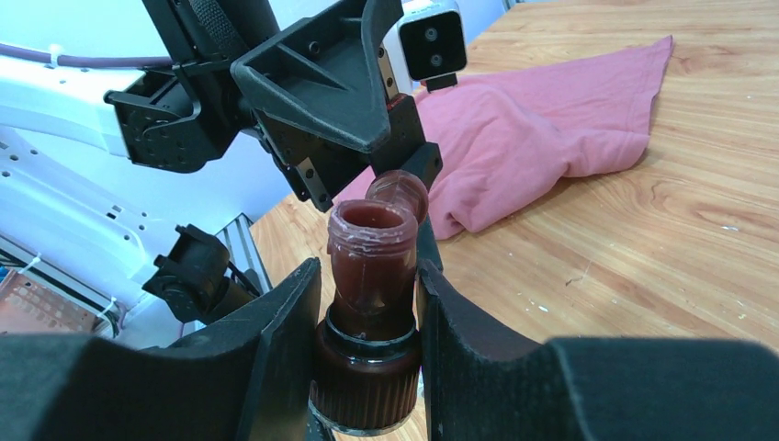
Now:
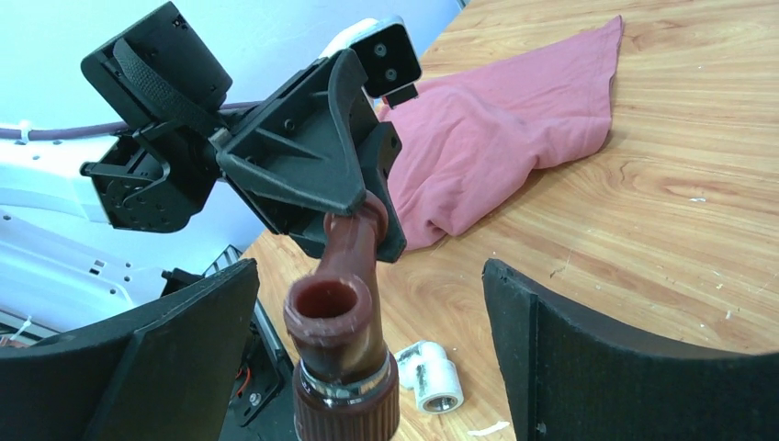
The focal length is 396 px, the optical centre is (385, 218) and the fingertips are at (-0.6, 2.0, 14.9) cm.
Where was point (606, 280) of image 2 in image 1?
[624, 296]
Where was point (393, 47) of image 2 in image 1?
[444, 33]
